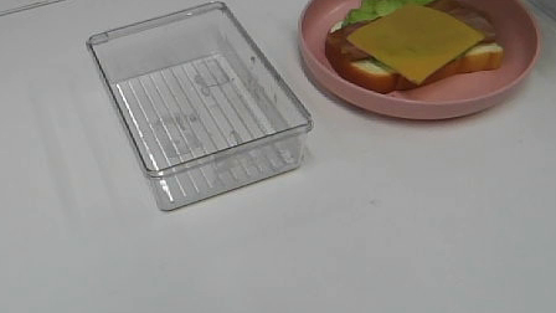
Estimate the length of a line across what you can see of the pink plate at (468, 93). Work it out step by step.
Real size ≈ 20.3 cm
Edges: (300, 43), (539, 43)
Size in the image = 539 - 300 = 239 px
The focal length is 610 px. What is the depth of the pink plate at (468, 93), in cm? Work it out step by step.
Depth = focal length · real size / size in the image = 610 · 20.3 / 239 = 51.8 cm
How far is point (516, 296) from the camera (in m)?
0.405
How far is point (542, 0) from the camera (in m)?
0.610
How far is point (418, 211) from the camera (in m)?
0.456
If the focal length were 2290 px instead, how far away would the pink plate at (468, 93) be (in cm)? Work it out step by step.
Depth = focal length · real size / size in the image = 2290 · 20.3 / 239 = 194.5 cm
